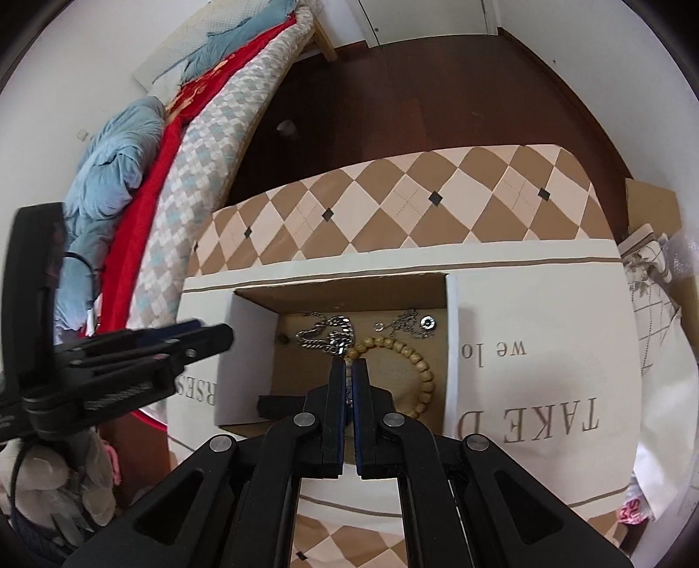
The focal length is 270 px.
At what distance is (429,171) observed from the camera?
0.263 meters

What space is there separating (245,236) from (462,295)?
277 mm

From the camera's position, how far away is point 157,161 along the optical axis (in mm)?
492

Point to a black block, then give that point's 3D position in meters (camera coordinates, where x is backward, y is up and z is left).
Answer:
[275,404], at (-0.191, -0.082, 0.055)

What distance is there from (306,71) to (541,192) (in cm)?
199.9

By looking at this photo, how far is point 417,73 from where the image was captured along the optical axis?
986mm

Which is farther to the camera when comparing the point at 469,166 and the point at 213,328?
the point at 469,166

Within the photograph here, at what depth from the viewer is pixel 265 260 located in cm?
30.9

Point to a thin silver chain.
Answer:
[348, 387]

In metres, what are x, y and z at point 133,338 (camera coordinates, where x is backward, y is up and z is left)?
(-0.147, -0.030, 0.154)

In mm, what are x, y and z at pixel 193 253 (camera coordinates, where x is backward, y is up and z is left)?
(-382, 71, 250)

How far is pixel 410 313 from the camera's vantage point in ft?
0.744

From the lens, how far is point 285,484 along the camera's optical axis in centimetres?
5.2

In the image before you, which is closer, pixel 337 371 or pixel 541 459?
pixel 337 371

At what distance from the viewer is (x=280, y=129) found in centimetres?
111.9

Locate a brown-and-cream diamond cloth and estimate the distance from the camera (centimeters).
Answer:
[393,206], 26.6 centimeters

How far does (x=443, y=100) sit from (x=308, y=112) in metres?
0.689

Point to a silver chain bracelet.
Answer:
(329,337)

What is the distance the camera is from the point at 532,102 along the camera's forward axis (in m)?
0.711

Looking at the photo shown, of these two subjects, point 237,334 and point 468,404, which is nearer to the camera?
point 468,404

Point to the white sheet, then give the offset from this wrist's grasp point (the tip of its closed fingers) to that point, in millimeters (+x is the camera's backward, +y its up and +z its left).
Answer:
(546,372), offset (-40, -24, -160)

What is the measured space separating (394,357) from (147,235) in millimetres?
528

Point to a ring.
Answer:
[426, 322]
